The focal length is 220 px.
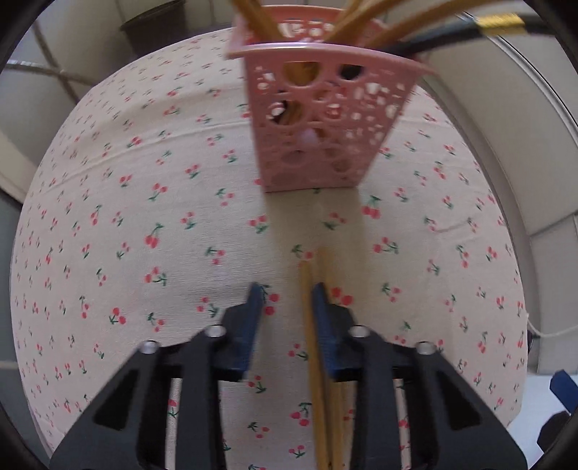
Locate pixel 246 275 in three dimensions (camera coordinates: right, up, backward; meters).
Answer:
(-0.023, -0.022, -0.121)

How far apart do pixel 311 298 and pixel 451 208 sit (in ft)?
0.42

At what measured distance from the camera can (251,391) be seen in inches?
3.96

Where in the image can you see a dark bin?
(155, 25)

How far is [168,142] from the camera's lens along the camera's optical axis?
14.8cm

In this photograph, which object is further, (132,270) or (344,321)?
(132,270)

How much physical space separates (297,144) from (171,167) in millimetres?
99

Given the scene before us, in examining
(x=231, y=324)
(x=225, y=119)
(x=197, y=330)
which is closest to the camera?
(x=231, y=324)

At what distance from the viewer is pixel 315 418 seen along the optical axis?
0.310 feet

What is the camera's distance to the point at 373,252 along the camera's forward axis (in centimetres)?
12.7

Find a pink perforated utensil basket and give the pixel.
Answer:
(318,119)

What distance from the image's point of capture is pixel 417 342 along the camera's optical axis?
0.361 feet

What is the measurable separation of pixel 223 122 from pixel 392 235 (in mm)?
149

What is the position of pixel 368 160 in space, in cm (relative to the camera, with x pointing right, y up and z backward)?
(4.4, 4.2, -11.3)

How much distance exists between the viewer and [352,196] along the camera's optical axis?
0.14 m

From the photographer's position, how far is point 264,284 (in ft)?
0.39

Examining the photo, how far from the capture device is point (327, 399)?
0.10 m

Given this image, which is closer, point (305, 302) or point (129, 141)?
point (305, 302)

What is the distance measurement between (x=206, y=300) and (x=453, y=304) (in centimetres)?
16.0
